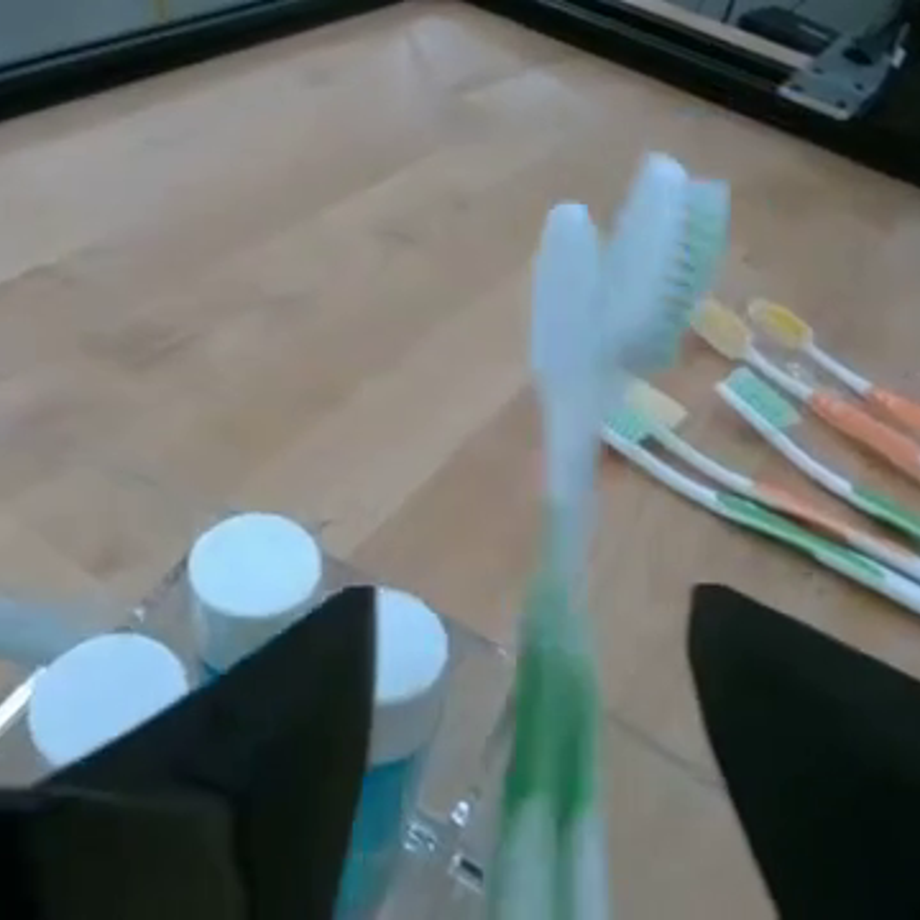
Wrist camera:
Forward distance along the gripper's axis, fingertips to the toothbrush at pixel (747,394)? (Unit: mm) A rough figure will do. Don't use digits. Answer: two hundred twenty-eight millimetres
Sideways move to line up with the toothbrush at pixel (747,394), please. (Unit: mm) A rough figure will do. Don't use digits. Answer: right by one hundred nine millimetres
